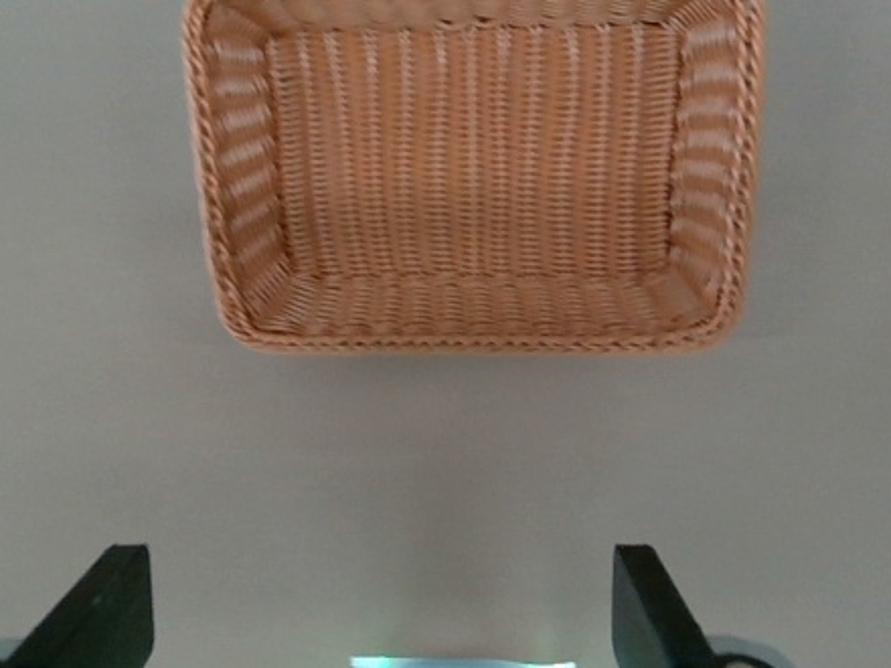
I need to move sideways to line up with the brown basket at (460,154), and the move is three centimetres right.
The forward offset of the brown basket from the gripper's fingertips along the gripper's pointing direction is thirty-eight centimetres.
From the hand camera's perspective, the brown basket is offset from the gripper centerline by ten centimetres up.
